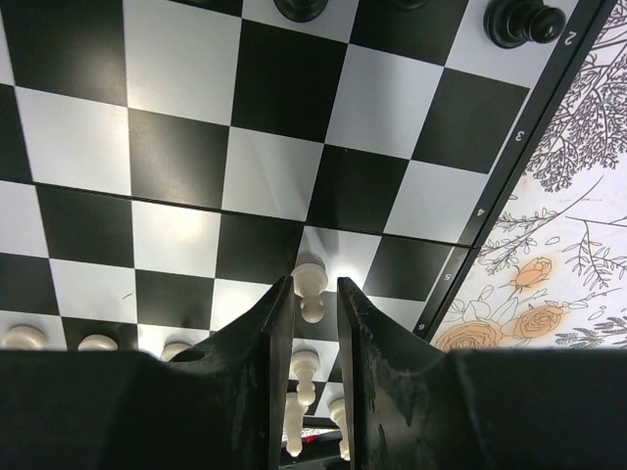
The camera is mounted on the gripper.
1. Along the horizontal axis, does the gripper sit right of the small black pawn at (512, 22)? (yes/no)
No
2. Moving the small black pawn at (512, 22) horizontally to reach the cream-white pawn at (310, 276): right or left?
left
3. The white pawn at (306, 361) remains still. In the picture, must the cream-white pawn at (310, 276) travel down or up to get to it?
down
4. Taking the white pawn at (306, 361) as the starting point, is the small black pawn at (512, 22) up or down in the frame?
up
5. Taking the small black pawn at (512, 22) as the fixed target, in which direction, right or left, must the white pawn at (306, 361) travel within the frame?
right
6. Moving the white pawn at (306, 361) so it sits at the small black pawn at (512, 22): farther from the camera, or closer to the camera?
closer
